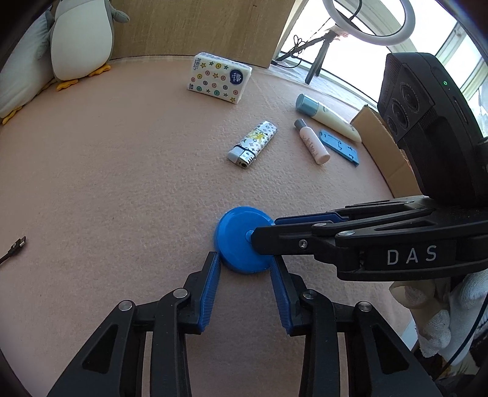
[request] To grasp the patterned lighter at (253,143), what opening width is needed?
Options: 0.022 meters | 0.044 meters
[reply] 0.022 meters
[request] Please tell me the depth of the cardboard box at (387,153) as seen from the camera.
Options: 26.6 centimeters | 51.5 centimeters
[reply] 26.6 centimeters
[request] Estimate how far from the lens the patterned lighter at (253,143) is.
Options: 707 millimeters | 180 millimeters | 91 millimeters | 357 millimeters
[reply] 180 millimeters
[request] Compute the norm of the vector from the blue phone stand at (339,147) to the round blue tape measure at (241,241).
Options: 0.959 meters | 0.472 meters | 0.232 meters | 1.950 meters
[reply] 0.232 meters
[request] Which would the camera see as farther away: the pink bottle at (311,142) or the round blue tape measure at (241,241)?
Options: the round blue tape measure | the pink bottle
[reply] the pink bottle
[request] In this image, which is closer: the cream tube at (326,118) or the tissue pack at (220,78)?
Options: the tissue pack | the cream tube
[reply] the tissue pack
